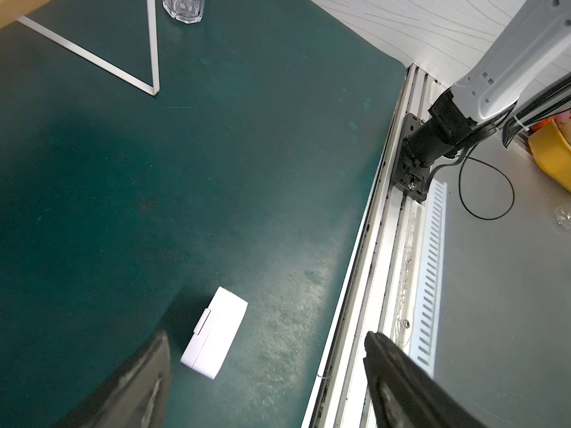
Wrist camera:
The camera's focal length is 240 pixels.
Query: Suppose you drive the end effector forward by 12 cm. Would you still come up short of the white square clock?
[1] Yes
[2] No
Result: 2
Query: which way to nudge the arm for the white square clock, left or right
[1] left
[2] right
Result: 1
